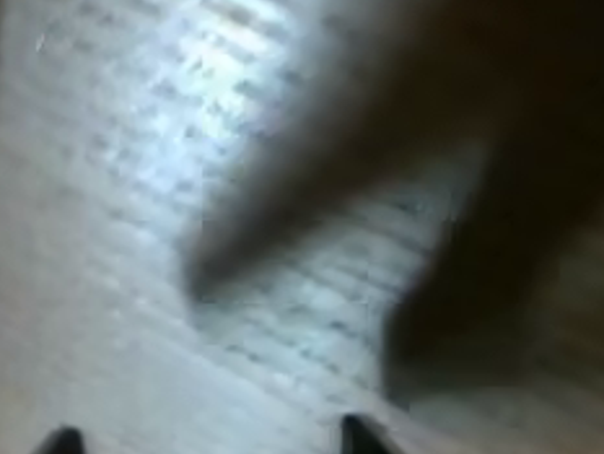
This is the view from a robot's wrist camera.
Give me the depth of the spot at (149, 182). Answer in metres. 0.097 m, roughly.
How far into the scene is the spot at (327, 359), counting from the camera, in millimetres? 104 mm or so.
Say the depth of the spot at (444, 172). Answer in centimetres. Roughly 8.6 cm.
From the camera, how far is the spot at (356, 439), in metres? Depth: 0.090 m.
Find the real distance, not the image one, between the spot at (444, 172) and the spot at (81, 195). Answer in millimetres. Roughly 43 mm.
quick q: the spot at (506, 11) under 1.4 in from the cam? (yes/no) no
